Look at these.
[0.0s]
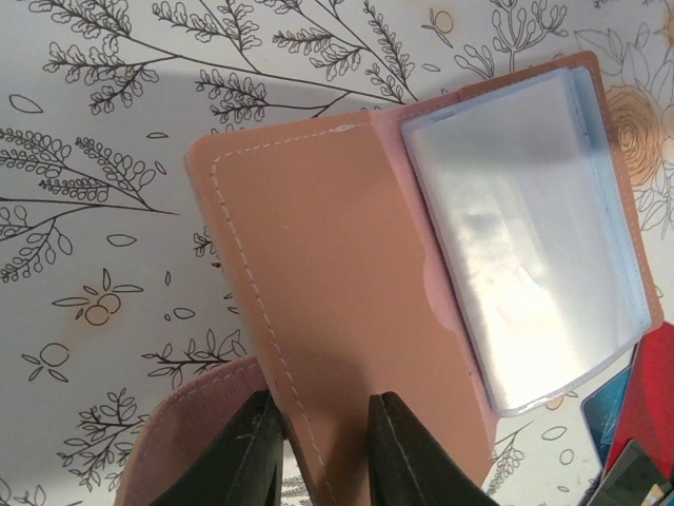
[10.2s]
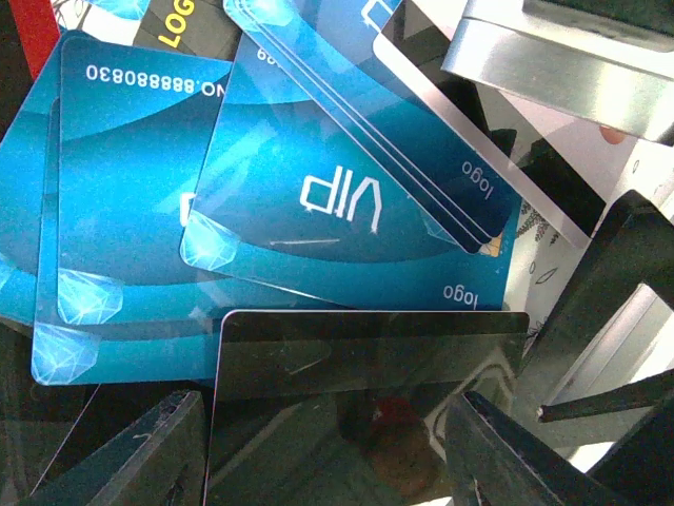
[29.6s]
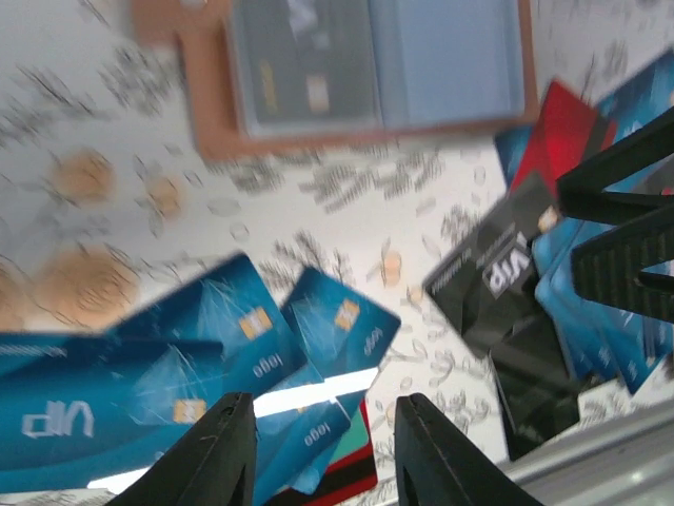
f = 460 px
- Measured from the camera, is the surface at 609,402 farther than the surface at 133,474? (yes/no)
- yes
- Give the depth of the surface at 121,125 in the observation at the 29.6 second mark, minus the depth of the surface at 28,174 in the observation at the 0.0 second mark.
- 2.0 inches
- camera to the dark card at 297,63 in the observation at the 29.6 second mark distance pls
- 6.9 inches
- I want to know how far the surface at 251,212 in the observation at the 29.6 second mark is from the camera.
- 6.9 inches
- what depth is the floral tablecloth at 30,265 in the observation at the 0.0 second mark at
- 4.0 inches
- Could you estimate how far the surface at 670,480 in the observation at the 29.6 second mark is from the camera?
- 11.9 inches
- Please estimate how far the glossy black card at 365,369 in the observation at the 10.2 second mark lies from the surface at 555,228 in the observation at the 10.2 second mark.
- 2.9 inches
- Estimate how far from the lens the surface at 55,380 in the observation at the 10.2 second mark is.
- 3.3 inches
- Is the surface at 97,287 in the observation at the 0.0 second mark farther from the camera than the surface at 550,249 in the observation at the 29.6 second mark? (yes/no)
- no
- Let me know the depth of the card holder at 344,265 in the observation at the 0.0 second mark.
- 4.1 inches
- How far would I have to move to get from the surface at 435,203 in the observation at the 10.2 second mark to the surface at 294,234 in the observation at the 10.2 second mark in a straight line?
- 1.5 inches
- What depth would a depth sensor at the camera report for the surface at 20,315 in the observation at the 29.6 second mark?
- 5.8 inches
